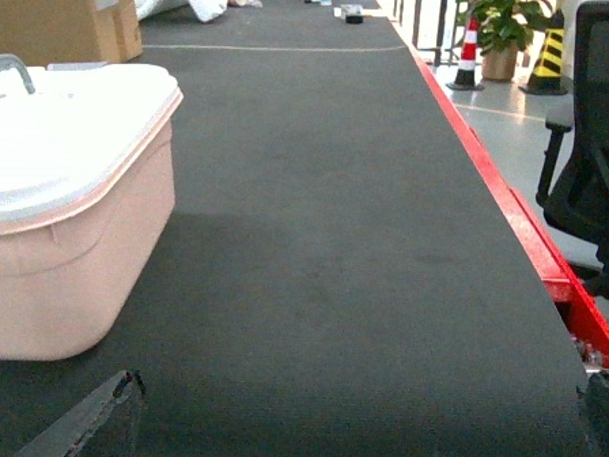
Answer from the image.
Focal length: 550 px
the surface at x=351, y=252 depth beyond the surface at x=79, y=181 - 23.2 centimeters
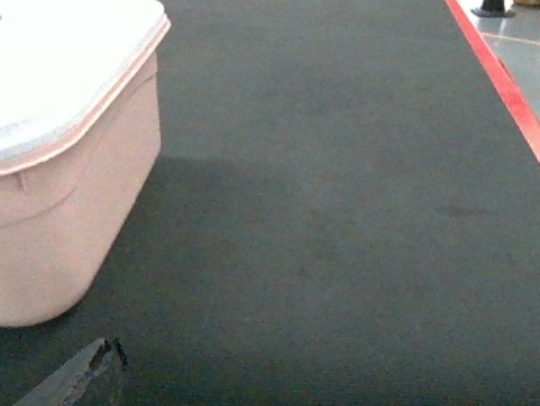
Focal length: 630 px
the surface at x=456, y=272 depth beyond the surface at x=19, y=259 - 8.8 centimeters
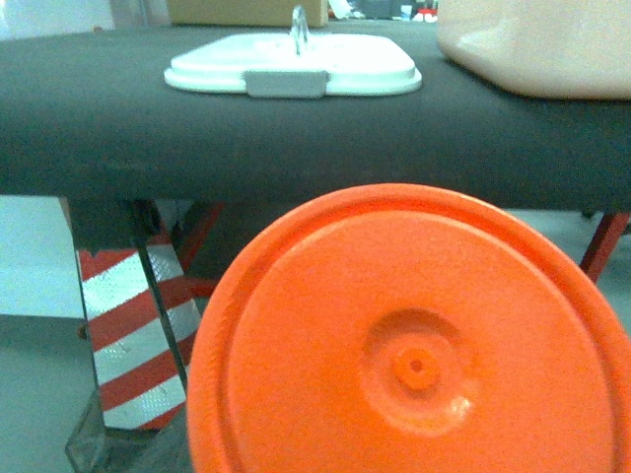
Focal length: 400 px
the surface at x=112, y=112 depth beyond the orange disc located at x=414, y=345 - 21.9 centimeters
